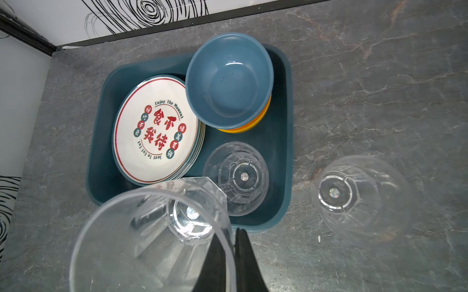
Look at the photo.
The real width of the blue bowl is roughly 12cm.
Along the camera's viewing axis, the blue bowl is 25cm out.
